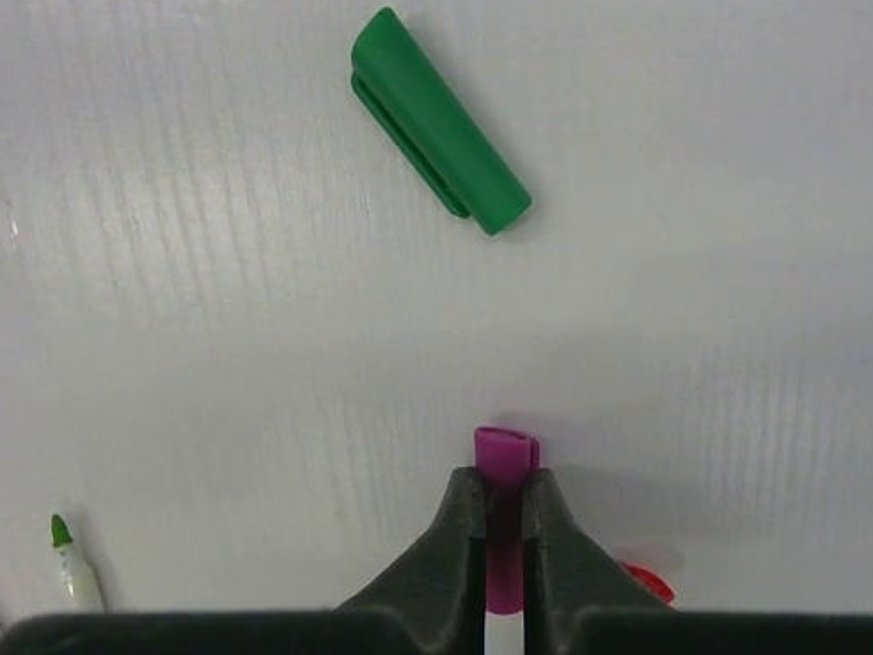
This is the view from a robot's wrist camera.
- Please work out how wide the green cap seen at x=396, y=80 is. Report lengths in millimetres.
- 14 millimetres
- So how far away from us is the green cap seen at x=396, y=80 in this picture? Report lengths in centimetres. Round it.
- 12 centimetres
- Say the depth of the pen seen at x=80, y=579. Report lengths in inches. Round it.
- 6 inches
